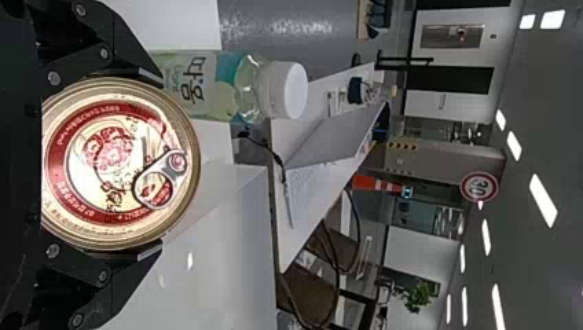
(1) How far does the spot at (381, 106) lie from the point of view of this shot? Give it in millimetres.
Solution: 949 mm.
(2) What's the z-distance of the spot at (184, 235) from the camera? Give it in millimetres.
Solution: 269 mm.
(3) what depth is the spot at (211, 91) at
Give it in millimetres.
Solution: 209 mm.
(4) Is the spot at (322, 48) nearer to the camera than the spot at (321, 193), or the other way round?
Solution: The spot at (321, 193).
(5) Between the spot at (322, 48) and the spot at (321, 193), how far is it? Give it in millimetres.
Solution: 2267 mm.
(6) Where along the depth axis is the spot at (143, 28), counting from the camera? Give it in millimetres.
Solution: 291 mm.
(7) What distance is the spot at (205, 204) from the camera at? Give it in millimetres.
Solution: 308 mm.
